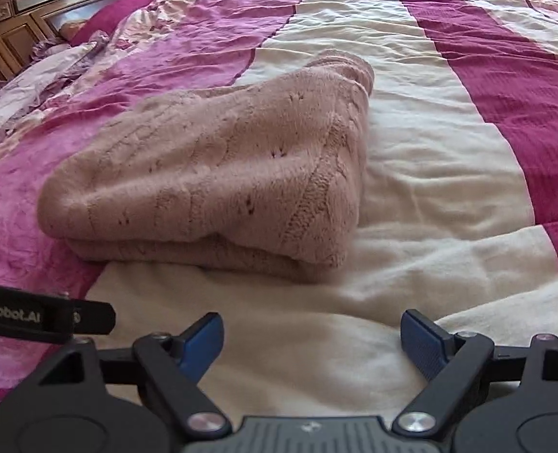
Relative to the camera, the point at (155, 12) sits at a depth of 1.154 m.
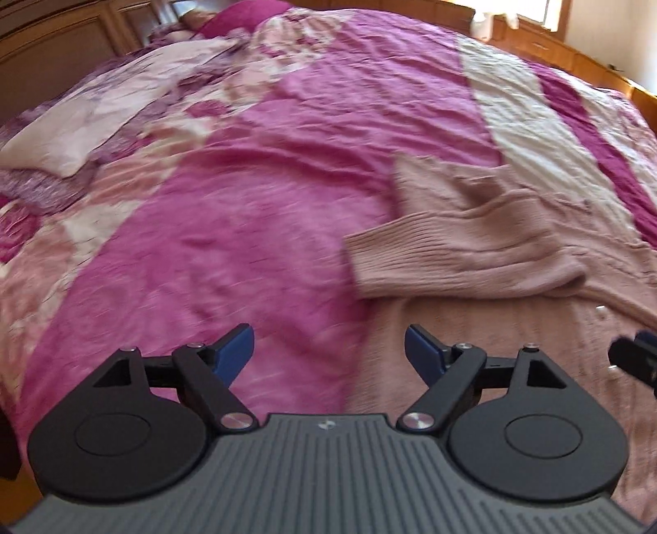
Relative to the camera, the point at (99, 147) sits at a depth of 0.379 m.
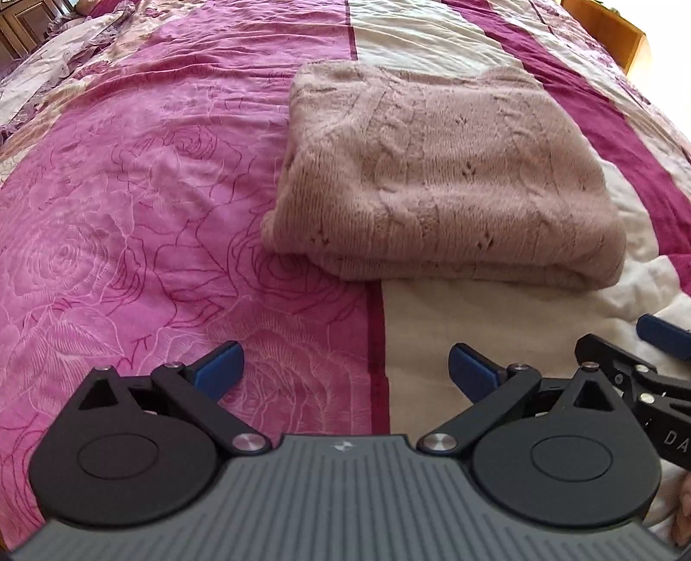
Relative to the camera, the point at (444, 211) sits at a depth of 0.151 m.
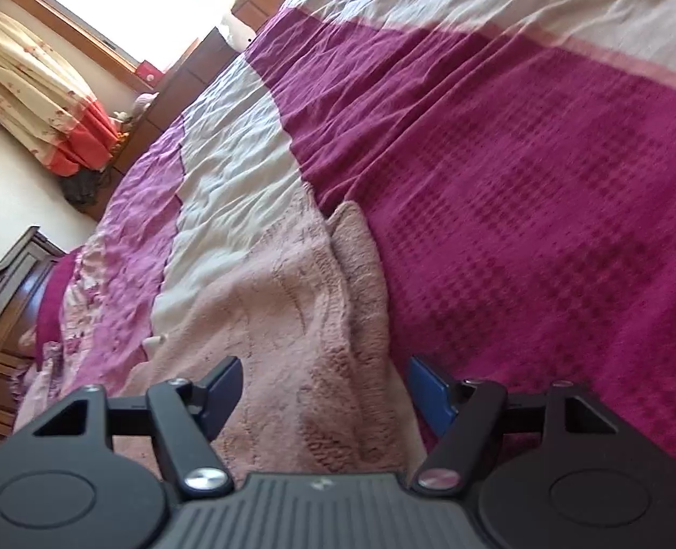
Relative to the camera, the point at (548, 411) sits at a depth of 0.074 m.
